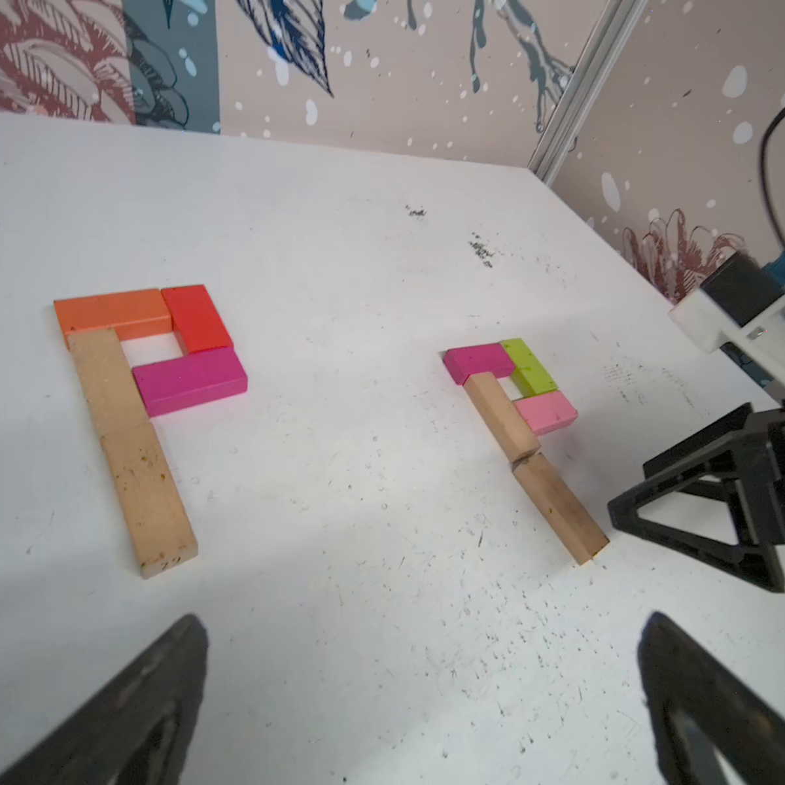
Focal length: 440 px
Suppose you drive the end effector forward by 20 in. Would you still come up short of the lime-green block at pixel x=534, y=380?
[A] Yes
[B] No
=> [B]
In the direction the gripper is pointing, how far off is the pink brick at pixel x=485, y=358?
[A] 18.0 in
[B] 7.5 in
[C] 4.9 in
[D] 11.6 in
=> [D]
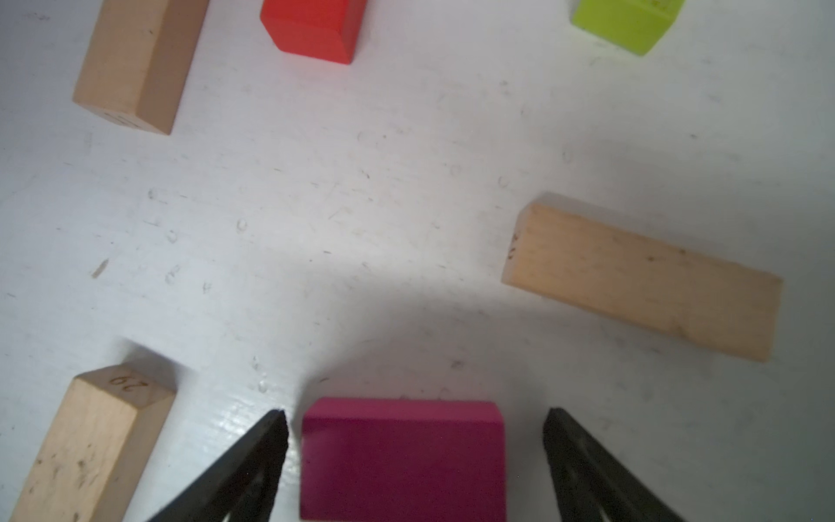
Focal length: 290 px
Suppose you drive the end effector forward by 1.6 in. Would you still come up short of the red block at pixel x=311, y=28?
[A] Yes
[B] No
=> [A]
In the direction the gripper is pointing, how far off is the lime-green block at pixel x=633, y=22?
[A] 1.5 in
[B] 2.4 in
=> [B]
